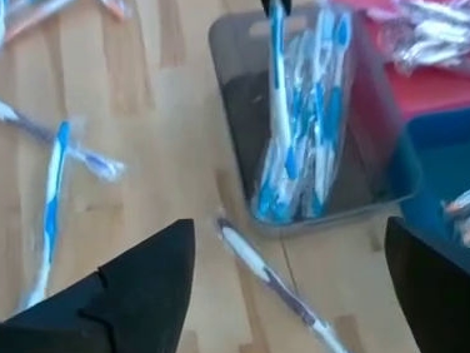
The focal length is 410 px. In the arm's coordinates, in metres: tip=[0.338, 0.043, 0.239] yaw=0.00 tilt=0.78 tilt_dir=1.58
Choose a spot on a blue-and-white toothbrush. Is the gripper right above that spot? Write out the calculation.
Blue-and-white toothbrush: at (51, 224)
Going straight down, the gripper lands at: (277, 315)
Offset right in the image ≈ -0.195 m
Offset up in the image ≈ 0.071 m
Image right, in the arm's axes = (cos(yaw), sin(yaw)) = (cos(0.00), sin(0.00)) = (1.000, 0.000)
Image up, in the arm's axes = (-sin(yaw), cos(yaw)) = (0.000, 1.000)
Move = offset right × image right + offset up × image up = -0.195 × (1.000, 0.000) + 0.071 × (0.000, 1.000) = (-0.195, 0.071) m
Target = tip + move = (0.338, 0.043) + (-0.195, 0.071) = (0.143, 0.114) m
Distance to move = √((-0.195)² + 0.071²) = 0.208 m
Lined up (within 0.02 m)? 0.208 ≥ 0.02, so no
